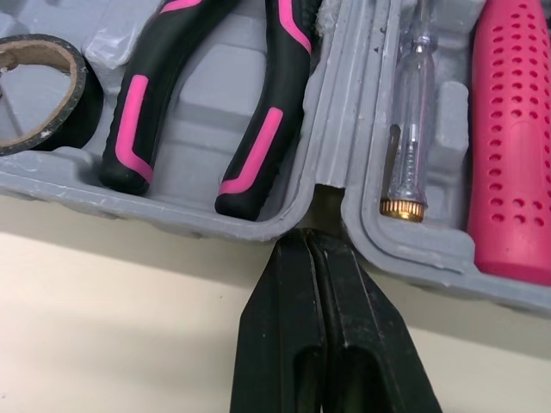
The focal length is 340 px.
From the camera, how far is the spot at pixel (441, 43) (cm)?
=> About 12.0 centimeters.
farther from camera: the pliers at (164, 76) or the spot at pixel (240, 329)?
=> The pliers at (164, 76), by depth.
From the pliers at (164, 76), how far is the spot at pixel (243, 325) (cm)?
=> approx 7.9 centimeters
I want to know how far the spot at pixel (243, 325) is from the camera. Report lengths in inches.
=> It's about 2.4 inches away.
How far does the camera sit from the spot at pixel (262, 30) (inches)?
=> Depth: 4.7 inches.
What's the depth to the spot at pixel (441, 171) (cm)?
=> 10.6 centimeters.
